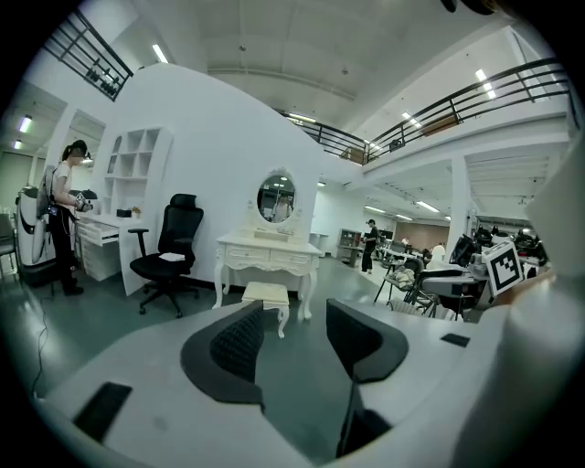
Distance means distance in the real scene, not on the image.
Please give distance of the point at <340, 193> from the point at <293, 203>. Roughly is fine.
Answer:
around 3.6 m
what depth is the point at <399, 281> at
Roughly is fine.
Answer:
around 1.6 m
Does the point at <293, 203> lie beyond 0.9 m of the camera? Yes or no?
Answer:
yes
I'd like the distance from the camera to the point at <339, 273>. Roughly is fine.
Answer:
around 3.2 m
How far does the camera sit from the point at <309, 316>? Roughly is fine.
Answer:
around 1.4 m
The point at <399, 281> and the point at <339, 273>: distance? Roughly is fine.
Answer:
around 1.7 m
